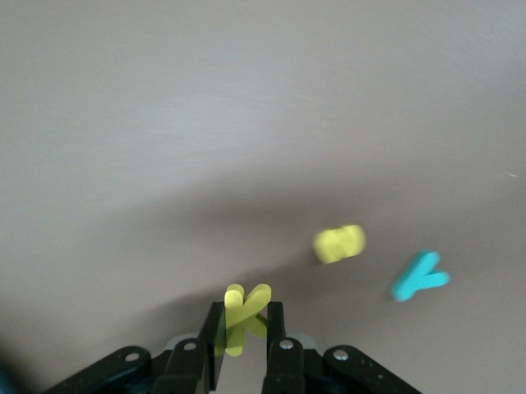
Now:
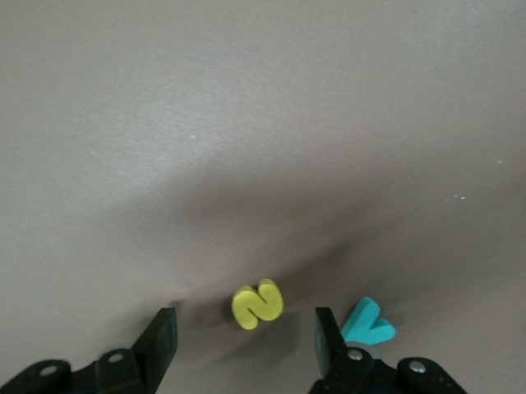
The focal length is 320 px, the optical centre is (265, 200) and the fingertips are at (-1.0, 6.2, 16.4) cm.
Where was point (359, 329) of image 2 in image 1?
[417, 274]
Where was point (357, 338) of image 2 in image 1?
[414, 281]
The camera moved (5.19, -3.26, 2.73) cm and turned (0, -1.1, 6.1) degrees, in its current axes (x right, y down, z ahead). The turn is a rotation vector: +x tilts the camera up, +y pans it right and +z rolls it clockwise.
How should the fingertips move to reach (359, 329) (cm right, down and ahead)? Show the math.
Match in image 1: (417, 274)
Lens distortion: small
Without the rotation = (417, 274) rotated by (0, 1.1, -6.1) degrees = (432, 258)
Disparity in x = 432 - 359 = 73 px
Pixels from centre = 432 - 265 = 167 px
Depth = (focal length · move right - pixels from centre · move ahead) / disparity = (320 · 5.19 - 167 · 2.73) / 73 = (1660.8 - 455.91) / 73 = 1204.89 / 73 = 16.5 cm
Right of the camera = (x - centre x) · depth / focal length = (359 - 265) · 16.5 / 320 = 4.8 cm
Down from the camera = (y - centre y) · depth / focal length = (329 - 200) · 16.5 / 320 = 6.7 cm
Offset = (right, down, depth) - fingertips = (4.8, 6.7, 16.5) - (-1.0, 6.2, 16.4) = (5.8, 0.5, 0.1) cm
Between the fingers? no
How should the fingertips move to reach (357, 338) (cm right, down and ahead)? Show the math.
Match in image 1: (414, 281)
Lens distortion: small
Without the rotation = (414, 281) rotated by (0, 1.1, -6.1) degrees = (429, 265)
Disparity in y = 265 - 338 = -73 px
Pixels from centre = 265 - 200 = 65 px
Depth = (focal length · move down - pixels from centre · move ahead) / disparity = (320 · (-3.26) - 65 · 2.73) / (-73) = (-1043.2 - 177.45) / (-73) = -1220.65 / (-73) = 16.7 cm
Right of the camera = (x - centre x) · depth / focal length = (357 - 265) · 16.7 / 320 = 4.8 cm
Down from the camera = (y - centre y) · depth / focal length = (338 - 200) · 16.7 / 320 = 7.2 cm
Offset = (right, down, depth) - fingertips = (4.8, 7.2, 16.7) - (-1.0, 6.2, 16.4) = (5.8, 1.0, 0.3) cm
Between the fingers? no
